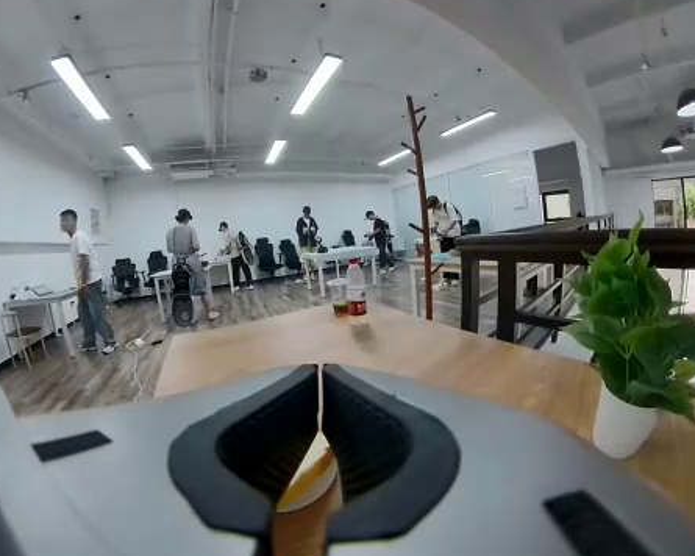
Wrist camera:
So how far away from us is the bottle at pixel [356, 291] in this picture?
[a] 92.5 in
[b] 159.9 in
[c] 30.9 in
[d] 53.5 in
c
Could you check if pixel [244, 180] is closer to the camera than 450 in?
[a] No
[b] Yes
b
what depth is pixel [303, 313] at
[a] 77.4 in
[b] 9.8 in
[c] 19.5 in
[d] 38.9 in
d
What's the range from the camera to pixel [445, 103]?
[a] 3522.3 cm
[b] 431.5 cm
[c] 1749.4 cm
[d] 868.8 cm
b
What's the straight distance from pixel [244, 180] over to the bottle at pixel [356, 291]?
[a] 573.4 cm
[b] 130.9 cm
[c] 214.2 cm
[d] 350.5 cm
a
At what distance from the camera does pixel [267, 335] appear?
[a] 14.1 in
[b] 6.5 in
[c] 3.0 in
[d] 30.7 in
d
